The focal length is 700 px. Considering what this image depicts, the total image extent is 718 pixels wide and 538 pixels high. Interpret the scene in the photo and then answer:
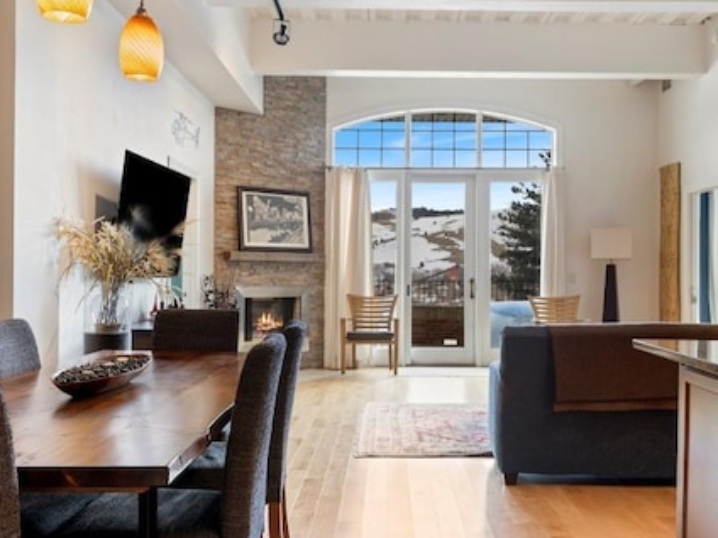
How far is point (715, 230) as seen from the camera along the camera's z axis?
699 cm

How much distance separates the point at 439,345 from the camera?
848cm

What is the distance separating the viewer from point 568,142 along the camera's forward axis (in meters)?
8.39

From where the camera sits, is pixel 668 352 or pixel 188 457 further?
pixel 668 352

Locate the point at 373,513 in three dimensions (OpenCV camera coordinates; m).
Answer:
(0.07, 1.15, 3.29)

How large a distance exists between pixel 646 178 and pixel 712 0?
363 centimetres

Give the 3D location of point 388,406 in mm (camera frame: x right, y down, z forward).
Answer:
(251, 1153, 5848)

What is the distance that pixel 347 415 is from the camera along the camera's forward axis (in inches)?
219

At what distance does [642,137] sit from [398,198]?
3032 millimetres

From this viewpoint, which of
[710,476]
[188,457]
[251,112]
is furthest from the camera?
[251,112]

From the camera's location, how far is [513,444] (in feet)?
12.1

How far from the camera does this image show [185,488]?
2356mm

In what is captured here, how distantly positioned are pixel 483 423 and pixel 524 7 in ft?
10.1

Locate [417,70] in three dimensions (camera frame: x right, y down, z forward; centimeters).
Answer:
(56, -190, 673)

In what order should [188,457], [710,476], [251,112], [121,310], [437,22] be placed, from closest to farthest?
1. [188,457]
2. [710,476]
3. [121,310]
4. [437,22]
5. [251,112]

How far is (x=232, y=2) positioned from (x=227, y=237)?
319cm

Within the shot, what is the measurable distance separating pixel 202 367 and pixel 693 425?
1814 millimetres

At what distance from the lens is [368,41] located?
6733 mm

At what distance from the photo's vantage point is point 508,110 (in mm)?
8420

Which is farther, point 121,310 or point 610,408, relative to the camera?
point 121,310

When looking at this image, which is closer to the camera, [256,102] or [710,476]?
[710,476]

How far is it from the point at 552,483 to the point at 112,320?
2689 mm

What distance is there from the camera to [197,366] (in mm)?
2882
